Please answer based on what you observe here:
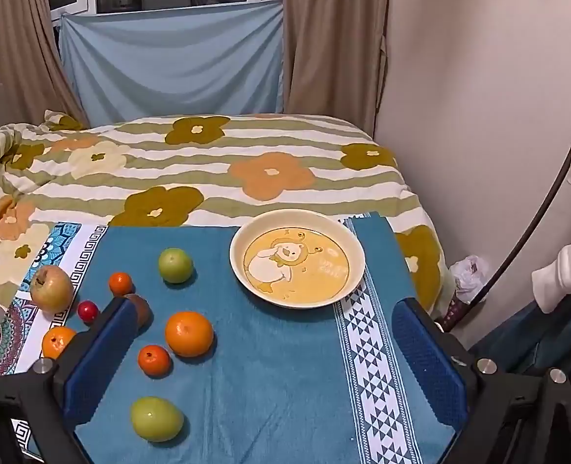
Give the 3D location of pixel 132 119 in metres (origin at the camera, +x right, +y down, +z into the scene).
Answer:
(-0.898, -0.659, 1.515)

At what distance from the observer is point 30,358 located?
0.914 feet

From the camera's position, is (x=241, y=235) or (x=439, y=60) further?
(x=439, y=60)

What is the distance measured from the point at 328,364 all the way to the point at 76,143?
1334 millimetres

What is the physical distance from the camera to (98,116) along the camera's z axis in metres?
1.447

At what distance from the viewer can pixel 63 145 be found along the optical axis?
1038 mm

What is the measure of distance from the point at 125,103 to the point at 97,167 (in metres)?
0.717

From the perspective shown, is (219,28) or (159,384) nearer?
(159,384)

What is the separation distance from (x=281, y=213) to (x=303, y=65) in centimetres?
116.9

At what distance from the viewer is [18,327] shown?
0.306m

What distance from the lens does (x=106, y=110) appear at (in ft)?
4.717

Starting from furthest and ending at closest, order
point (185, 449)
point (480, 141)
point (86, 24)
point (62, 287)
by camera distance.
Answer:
1. point (86, 24)
2. point (480, 141)
3. point (62, 287)
4. point (185, 449)

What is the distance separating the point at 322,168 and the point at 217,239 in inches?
25.43

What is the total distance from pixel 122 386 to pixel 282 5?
1682mm

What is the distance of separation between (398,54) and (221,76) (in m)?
0.946

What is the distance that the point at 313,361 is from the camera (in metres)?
0.347

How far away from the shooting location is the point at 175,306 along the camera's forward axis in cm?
39.2

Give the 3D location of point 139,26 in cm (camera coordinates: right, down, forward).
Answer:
(-76.0, -109.0, 117.9)

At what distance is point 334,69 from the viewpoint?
1.417 m

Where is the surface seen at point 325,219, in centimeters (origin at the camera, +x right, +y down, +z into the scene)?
(6.7, -2.2, 50.7)

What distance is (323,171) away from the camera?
1.037 metres

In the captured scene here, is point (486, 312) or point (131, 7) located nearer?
point (486, 312)

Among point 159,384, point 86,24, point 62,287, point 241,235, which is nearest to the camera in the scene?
point 159,384
